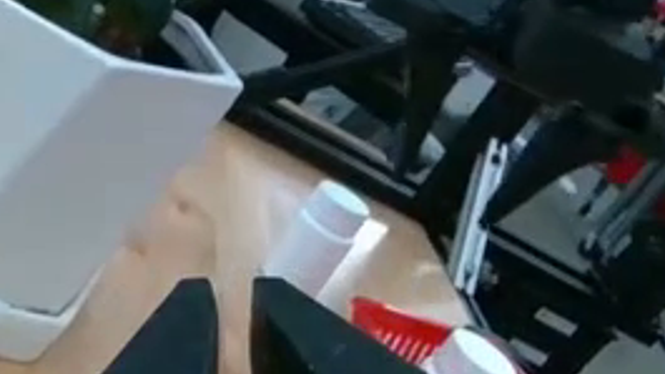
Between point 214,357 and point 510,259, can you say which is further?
point 510,259

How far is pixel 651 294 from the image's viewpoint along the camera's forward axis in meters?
0.88

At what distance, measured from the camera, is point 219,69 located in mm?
323

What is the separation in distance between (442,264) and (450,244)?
0.04 meters

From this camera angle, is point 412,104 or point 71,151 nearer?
point 71,151

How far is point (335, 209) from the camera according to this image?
1.673ft

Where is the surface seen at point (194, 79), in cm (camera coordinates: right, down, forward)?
(-5.0, -3.9, 29.0)

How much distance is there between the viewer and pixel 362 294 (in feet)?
1.97

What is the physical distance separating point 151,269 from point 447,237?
41.8 cm

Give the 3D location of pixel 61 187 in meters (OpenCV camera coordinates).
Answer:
(-0.097, 0.000, 0.280)

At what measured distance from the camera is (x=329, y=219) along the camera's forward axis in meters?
0.51

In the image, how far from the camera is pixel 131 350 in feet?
0.27

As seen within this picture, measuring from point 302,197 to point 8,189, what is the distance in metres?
0.43

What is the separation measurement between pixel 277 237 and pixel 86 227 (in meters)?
0.30

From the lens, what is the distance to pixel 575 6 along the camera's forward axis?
1.384 ft

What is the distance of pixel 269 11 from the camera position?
42.79 inches

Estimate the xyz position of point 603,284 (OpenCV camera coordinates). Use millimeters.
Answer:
(266, 99, 907)

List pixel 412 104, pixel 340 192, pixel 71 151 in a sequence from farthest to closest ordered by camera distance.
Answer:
pixel 340 192, pixel 412 104, pixel 71 151

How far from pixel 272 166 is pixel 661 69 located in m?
0.38

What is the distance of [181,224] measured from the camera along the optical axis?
1.702ft

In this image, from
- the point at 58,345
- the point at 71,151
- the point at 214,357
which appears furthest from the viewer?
the point at 58,345

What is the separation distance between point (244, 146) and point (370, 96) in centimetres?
41.2
